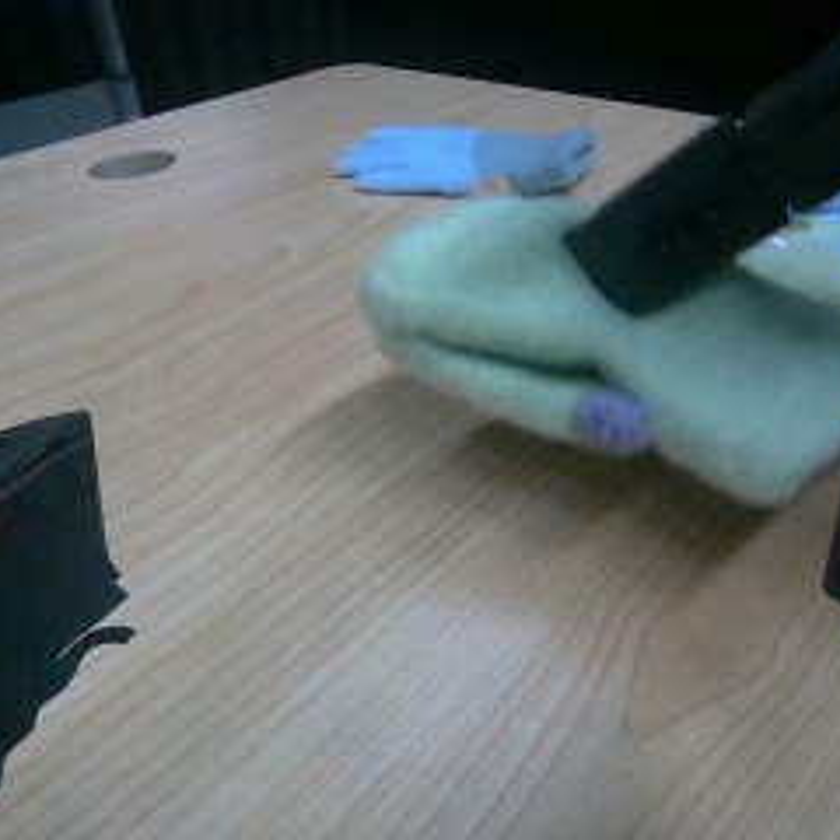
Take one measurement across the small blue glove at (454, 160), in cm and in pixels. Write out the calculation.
Actual span ≈ 12.9 cm
Endpoints: (337, 160), (593, 160)
Apparent span = 593 − 337 = 256 px
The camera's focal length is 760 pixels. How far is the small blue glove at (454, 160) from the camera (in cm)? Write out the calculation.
Distance = focal length × actual span ÷ apparent span = 760 × 12.9 ÷ 256 = 38.3 cm
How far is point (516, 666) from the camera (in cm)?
15.1
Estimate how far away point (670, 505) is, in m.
0.185
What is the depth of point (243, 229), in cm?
34.6
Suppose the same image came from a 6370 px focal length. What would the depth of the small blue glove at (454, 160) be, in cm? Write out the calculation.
Distance = focal length × actual span ÷ apparent span = 6370 × 12.9 ÷ 256 = 321.0 cm
